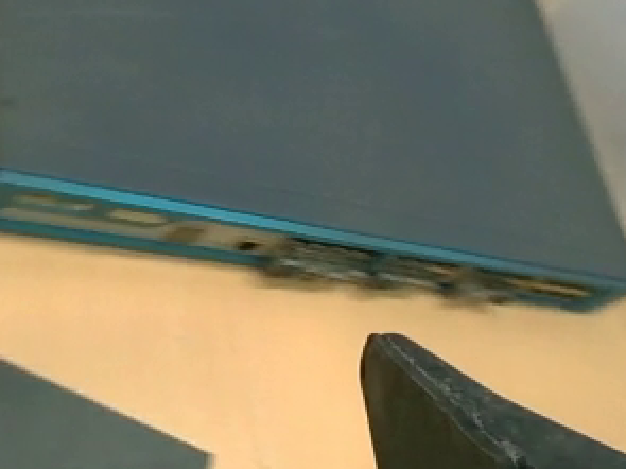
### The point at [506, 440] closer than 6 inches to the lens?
yes

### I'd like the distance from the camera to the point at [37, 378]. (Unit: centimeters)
Roughly 27.9 centimeters from the viewpoint.

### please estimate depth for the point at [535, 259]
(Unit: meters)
Depth: 0.491 meters.

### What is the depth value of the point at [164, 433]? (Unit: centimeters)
Close to 30.4 centimeters.

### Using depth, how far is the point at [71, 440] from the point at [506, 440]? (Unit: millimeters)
About 215 millimeters apart.

